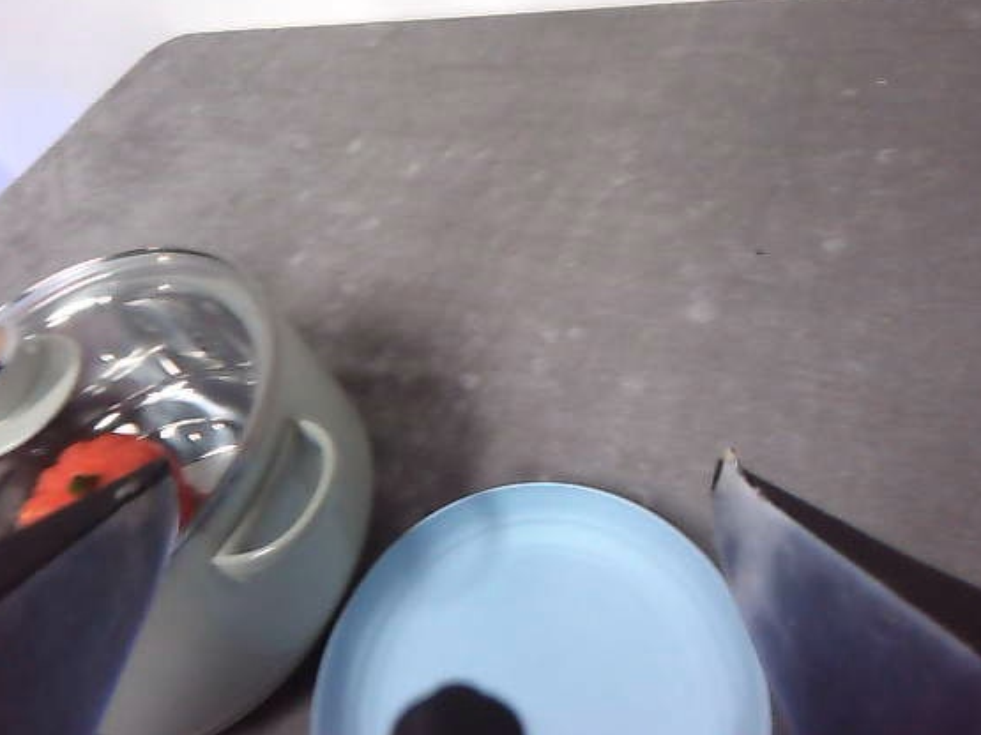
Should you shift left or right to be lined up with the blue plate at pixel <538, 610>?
right

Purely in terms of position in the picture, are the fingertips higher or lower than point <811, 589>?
higher

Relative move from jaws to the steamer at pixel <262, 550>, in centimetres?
7.4 to the left, 12.9 down and 15.3 forward

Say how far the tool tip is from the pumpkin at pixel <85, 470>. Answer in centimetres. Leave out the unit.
32.6

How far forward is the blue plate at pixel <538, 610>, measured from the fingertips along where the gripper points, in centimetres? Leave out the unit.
20.1

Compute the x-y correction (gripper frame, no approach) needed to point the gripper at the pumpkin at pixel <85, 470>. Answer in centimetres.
18.0 to the left and 14.0 down

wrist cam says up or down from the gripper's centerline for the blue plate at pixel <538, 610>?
down

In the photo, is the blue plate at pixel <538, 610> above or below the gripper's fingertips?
below

